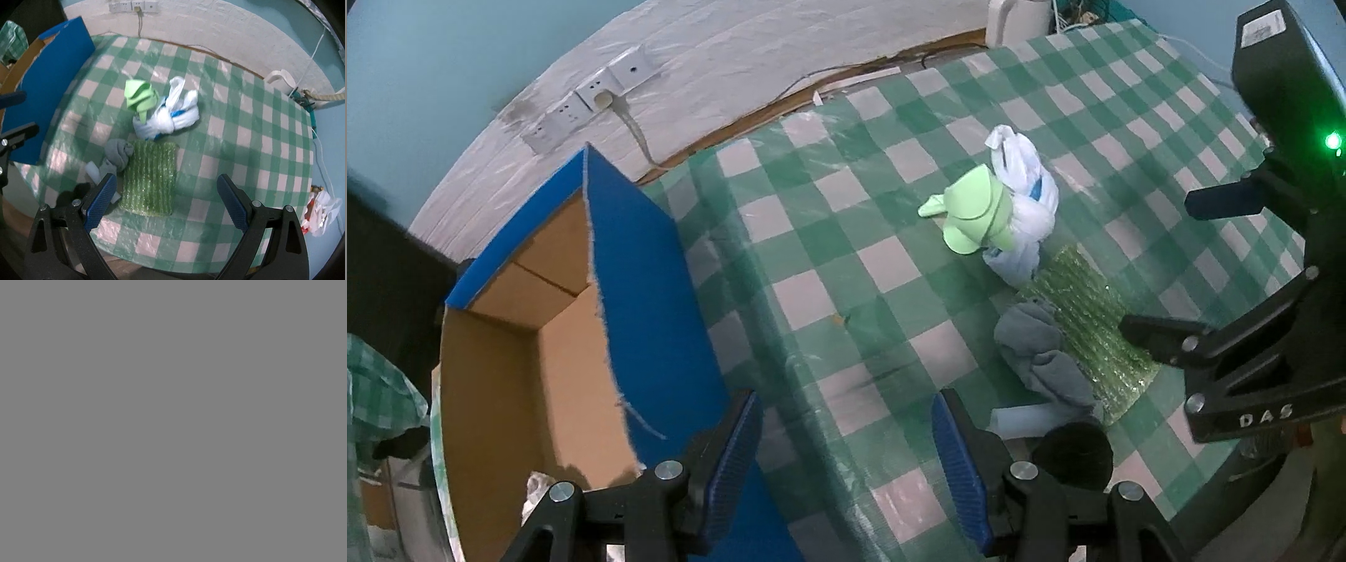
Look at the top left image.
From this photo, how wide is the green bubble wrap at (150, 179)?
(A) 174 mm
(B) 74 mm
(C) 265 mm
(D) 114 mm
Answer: B
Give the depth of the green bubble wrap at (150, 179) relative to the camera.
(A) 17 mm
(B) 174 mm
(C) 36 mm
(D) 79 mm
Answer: B
